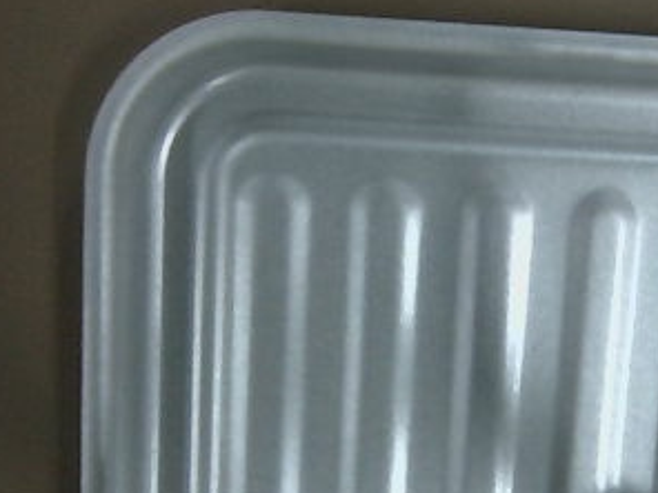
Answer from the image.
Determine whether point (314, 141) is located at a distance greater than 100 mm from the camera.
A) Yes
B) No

A

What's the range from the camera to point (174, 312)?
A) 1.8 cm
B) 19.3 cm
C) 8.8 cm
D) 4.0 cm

B

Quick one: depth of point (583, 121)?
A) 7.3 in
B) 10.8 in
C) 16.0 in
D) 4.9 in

A

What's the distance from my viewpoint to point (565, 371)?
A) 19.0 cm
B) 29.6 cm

A

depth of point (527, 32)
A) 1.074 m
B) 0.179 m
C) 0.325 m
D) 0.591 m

B

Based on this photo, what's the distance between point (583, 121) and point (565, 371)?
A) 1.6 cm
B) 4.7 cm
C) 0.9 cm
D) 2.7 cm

B

